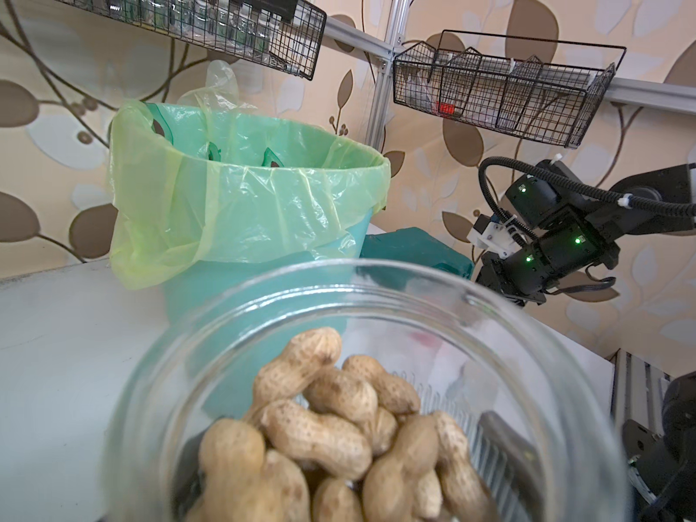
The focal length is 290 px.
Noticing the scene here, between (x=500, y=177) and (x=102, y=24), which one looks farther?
(x=500, y=177)

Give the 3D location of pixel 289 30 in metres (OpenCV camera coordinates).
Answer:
(-0.083, -0.310, 0.419)

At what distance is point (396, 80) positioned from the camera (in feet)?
2.054

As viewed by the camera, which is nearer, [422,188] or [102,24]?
[102,24]

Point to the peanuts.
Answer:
(321, 406)

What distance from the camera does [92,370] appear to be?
33.9 centimetres

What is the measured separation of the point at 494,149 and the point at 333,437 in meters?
0.729

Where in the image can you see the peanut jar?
(392,270)

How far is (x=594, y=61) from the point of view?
1.669 ft

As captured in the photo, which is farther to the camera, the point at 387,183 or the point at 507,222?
the point at 507,222

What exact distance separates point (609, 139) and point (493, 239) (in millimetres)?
366

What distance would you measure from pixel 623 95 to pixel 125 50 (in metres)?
0.800

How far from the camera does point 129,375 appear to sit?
0.342 m

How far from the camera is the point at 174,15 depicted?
1.127ft

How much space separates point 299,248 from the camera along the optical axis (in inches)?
8.51

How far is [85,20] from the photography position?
39.7cm

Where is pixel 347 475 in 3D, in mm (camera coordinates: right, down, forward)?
(0, 56, 81)

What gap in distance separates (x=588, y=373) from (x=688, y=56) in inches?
19.73

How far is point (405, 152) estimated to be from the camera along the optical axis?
82.7 centimetres
